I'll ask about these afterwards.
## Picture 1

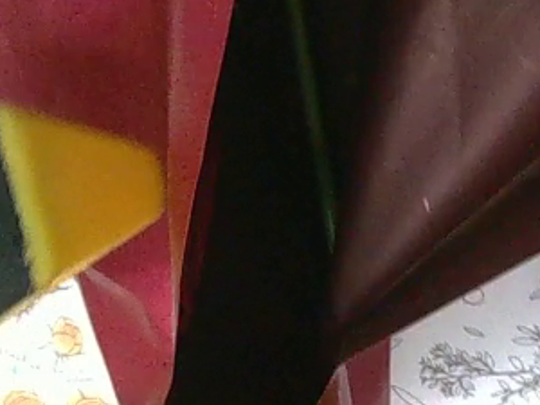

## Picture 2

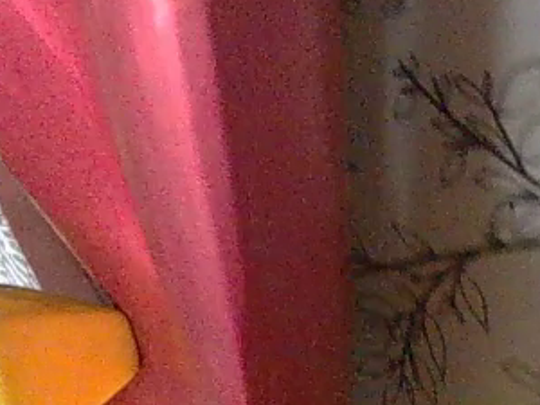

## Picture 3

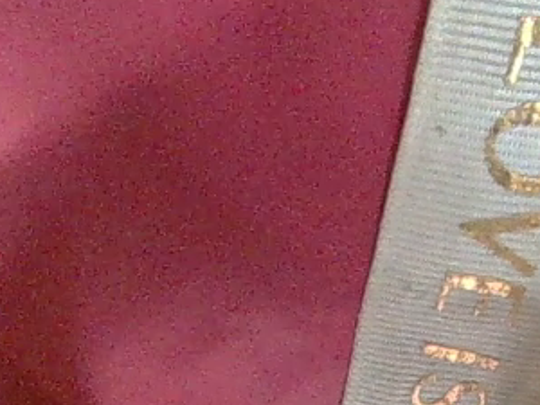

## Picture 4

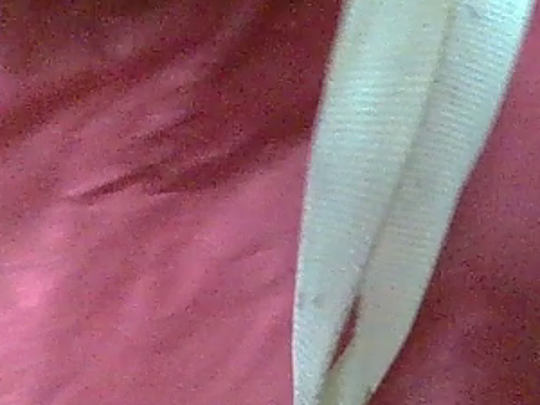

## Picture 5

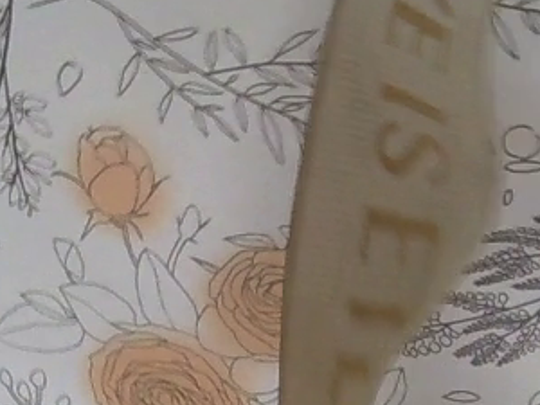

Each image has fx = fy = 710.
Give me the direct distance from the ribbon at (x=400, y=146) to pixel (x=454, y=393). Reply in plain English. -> Just about 61 millimetres.
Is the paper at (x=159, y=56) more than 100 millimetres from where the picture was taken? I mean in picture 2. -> Nope.
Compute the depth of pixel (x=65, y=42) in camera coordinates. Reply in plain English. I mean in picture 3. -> Somewhere near 71 millimetres.
